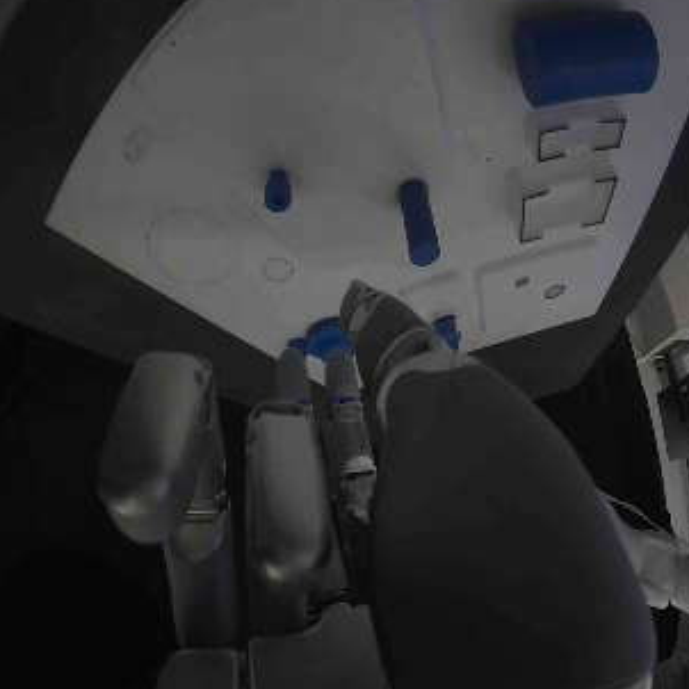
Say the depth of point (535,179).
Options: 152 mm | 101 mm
152 mm
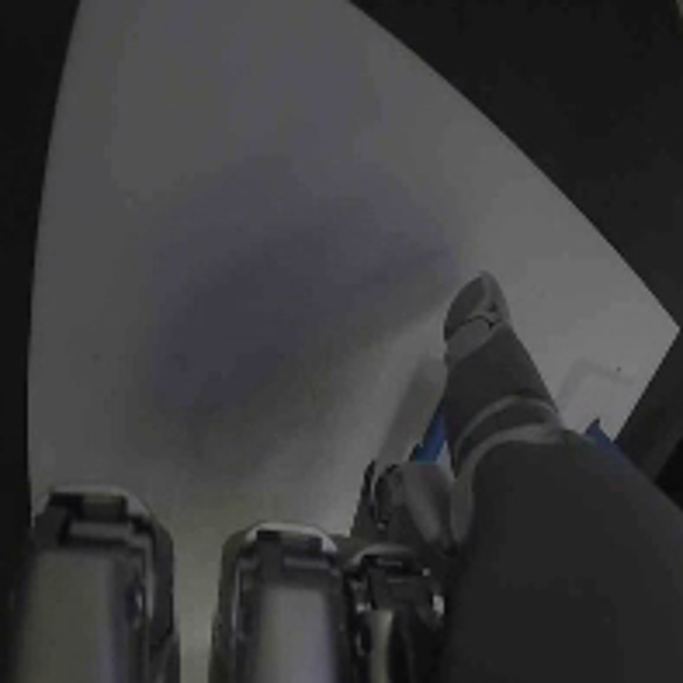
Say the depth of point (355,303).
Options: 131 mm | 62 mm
131 mm
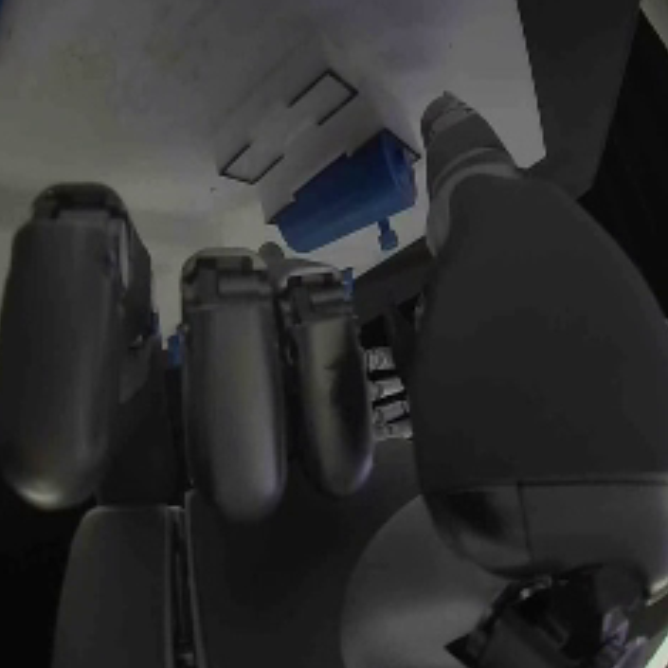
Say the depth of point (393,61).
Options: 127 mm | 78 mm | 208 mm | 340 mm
127 mm
